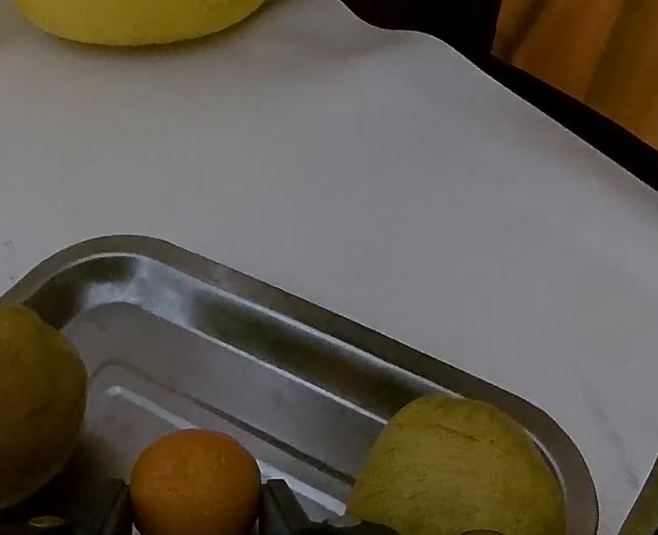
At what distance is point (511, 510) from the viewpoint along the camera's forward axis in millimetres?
120

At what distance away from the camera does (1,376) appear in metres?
0.137

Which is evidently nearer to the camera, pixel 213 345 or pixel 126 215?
pixel 213 345

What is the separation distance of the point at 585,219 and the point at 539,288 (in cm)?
6.6

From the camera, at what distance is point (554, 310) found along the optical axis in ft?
0.835

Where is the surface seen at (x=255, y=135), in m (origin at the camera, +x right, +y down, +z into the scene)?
(-0.034, -0.065, 0.307)

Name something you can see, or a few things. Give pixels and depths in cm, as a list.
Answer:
- small smooth orange (197, 494): 13.0 cm
- pale yellow-green round fruit (458, 481): 12.4 cm

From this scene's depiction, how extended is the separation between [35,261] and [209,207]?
0.076 m

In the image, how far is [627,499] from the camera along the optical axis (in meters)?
0.199

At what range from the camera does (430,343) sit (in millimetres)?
233

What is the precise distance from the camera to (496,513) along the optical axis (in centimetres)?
11.9

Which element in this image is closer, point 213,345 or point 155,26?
point 213,345

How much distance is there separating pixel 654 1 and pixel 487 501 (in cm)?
52.8

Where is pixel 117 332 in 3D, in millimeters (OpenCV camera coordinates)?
(-73, 22, 212)

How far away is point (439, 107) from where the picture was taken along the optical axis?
1.151 ft

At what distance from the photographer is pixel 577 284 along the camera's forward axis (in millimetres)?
269

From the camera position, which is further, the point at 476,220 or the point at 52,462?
the point at 476,220

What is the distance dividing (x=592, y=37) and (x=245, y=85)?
0.379 m
